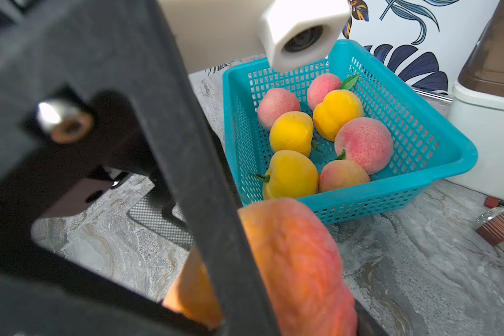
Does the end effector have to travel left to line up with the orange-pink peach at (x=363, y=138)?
no
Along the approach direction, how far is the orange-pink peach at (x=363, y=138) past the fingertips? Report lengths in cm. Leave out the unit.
25.4
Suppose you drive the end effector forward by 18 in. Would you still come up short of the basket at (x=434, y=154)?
no
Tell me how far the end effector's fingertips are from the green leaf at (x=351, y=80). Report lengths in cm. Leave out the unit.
42.2
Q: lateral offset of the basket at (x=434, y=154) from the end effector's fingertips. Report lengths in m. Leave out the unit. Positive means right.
0.204
